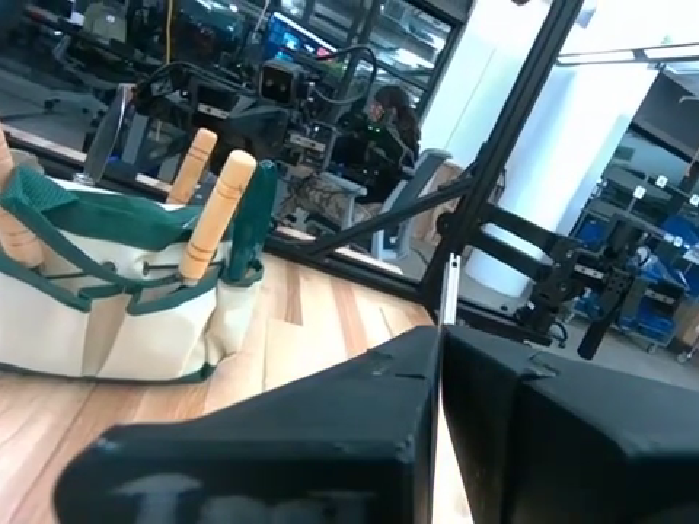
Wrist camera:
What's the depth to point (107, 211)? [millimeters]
309
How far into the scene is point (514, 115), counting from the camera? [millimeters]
731
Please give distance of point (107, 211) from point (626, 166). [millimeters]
5363
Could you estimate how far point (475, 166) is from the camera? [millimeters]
766
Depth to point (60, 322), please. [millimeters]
323
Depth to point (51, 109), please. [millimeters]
4260
